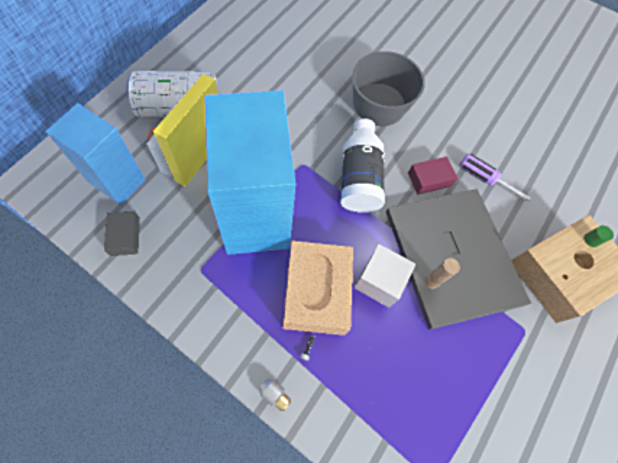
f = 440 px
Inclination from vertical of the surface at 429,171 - 90°
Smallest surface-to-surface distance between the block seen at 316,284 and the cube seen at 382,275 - 1 cm
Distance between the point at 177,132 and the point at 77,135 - 11 cm
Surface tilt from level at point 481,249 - 0°
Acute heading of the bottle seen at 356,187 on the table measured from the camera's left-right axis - 86°
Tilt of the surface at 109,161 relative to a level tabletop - 90°
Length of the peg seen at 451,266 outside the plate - 7 cm
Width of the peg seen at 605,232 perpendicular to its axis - 2 cm
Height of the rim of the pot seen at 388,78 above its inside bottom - 6 cm
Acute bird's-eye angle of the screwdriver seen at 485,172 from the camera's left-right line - 37°
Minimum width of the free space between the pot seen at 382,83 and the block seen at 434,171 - 8 cm
